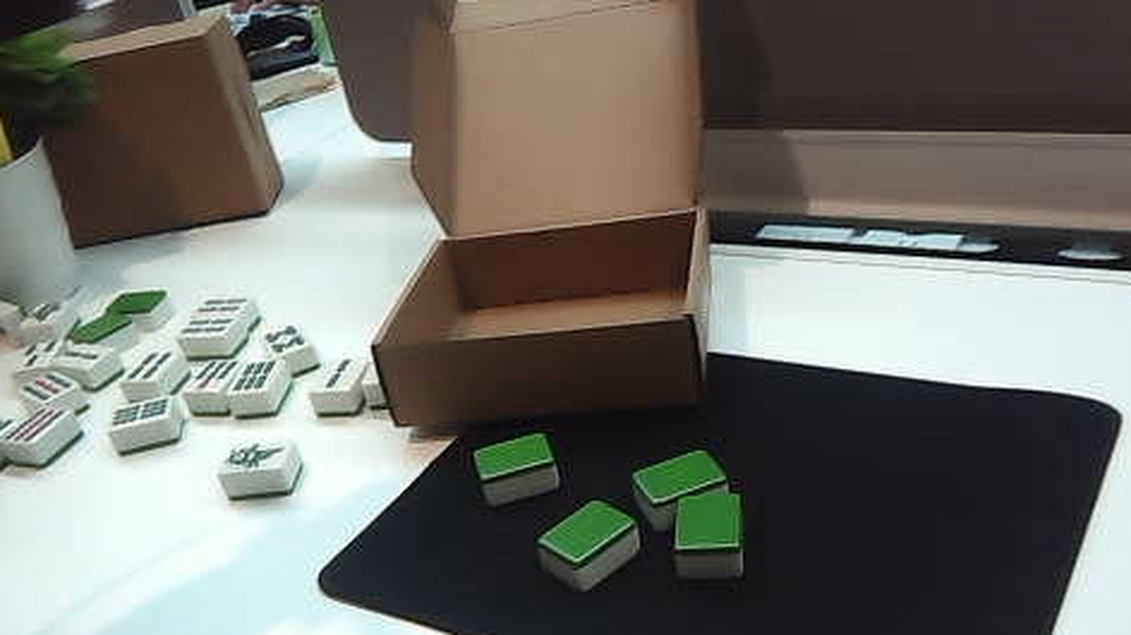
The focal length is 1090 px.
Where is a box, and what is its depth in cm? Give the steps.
Location: (168, 152)
Edges: (134, 33), (178, 227)
Span in pixels = √((178 − 134)² + (227 − 33)²) = 199 px
Real span ≈ 18.2 cm
Depth = focal length × real span / span in pixels = 1090 × 18.2 / 199 = 99.7 cm
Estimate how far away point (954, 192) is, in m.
0.829
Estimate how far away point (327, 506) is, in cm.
66.6
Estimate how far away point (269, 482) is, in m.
0.680
